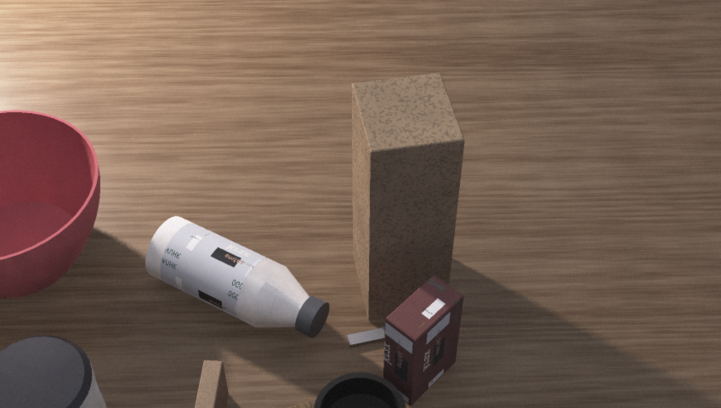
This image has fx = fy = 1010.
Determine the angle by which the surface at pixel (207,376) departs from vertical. 89 deg
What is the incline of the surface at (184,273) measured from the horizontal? 59 deg
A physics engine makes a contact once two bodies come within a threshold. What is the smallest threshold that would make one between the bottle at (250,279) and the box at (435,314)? 6.3 cm
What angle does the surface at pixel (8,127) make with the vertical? 9 deg
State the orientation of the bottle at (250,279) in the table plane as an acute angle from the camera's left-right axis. 30 deg
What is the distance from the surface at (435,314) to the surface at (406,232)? 6.7 cm
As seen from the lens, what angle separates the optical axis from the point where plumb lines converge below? 42 deg
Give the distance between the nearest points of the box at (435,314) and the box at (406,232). 2.9 cm
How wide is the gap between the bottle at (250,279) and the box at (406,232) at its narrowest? 3.1 cm
